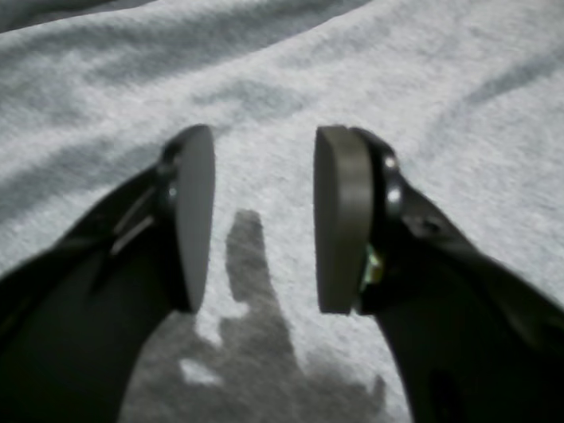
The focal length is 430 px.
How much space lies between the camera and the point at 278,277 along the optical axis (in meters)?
0.212

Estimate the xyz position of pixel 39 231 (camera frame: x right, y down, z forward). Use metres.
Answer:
(-0.123, 0.010, 0.217)

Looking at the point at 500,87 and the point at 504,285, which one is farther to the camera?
the point at 500,87

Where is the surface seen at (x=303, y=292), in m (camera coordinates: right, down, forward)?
(0.010, 0.039, 0.210)

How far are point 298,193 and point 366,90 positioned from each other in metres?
0.074

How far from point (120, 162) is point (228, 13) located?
4.37 inches

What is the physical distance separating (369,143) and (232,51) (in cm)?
18.6

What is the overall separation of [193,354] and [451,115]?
18.2 centimetres

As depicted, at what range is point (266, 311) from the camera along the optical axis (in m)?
0.206

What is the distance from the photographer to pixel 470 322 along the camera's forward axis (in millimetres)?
71

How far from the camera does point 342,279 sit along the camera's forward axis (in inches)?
3.75

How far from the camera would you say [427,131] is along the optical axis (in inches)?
9.16

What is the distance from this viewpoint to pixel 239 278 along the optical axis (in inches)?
8.34

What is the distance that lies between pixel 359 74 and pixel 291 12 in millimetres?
60

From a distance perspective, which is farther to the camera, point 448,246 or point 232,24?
point 232,24

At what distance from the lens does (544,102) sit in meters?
0.240

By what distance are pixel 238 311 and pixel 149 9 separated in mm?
187

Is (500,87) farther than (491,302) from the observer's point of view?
Yes

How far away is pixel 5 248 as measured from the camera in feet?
0.702

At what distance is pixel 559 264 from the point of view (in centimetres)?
21.0

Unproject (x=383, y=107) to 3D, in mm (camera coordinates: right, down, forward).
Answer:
(57, -58, 241)
